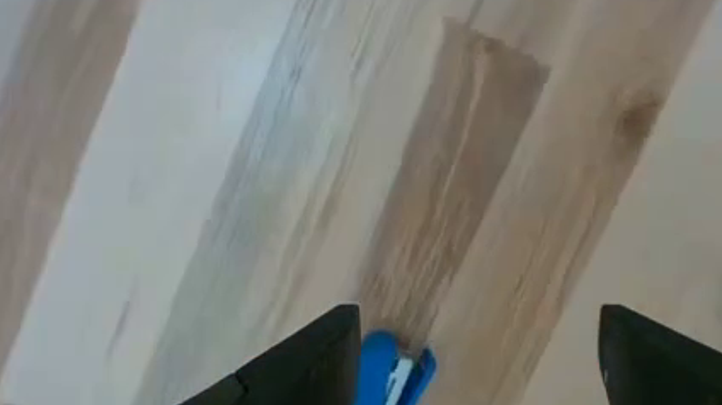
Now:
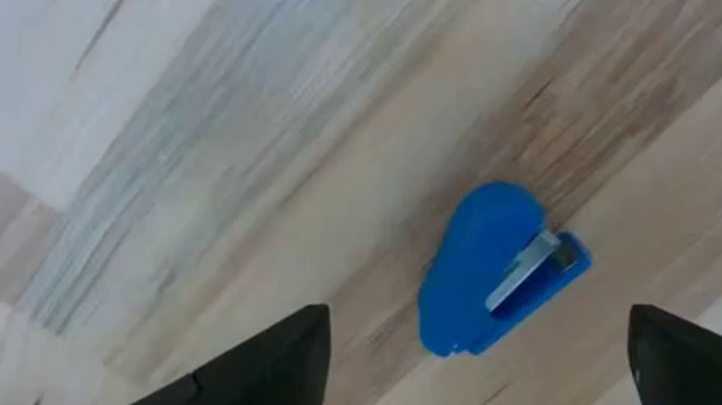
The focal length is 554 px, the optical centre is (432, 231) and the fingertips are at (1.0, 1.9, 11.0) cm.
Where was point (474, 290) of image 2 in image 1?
[375, 404]
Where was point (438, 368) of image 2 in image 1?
out of view
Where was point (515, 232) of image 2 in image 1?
[384, 362]
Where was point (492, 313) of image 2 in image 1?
out of view
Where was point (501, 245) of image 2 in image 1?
[382, 371]
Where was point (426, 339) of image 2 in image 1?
out of view
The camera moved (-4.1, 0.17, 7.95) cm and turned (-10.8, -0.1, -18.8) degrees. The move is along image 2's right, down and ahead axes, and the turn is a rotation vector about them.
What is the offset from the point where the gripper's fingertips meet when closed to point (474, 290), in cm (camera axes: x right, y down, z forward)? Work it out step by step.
Same point in image 1: (375, 404)
Lens distortion: small
With the camera's turn undone = (375, 404) rotated by (10.8, 0.1, 18.8) degrees = (344, 270)
Disparity in x = 344 − 474 = -130 px
Pixels from centre = 344 − 432 = -88 px
Depth = (focal length × move right − pixels from centre × move ahead) / disparity = (554 × (-4.1) − (-88) × 7.95) / (-130) = (-2271.4 − (-699.6)) / (-130) = -1571.8 / (-130) = 12.1 cm
Right of the camera = (x − centre x) × depth / focal length = (474 − 432) × 12.1 / 554 = 0.9 cm
Down from the camera = (y − centre y) × depth / focal length = (290 − 231) × 12.1 / 554 = 1.3 cm
From the fingertips = (right, down, depth) − fingertips = (0.9, 1.3, 12.1) − (1.0, 1.9, 11.0) = (-0.1, -0.6, 1.1) cm
Between the fingers? maybe
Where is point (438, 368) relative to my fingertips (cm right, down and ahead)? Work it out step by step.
Same point in image 1: out of view, so can't triangulate
Depth by eye ≈ 14.3 cm
Right of the camera = (x − centre x) × depth / focal length = (438 − 432) × 14.3 / 554 = 0.2 cm
Down from the camera = (y − centre y) × depth / focal length = (368 − 231) × 14.3 / 554 = 3.5 cm
From the fingertips = (right, down, depth) − fingertips = (0.2, 3.5, 14.3) − (1.0, 1.9, 11.0) = (-0.8, 1.6, 3.3) cm
Between the fingers? no
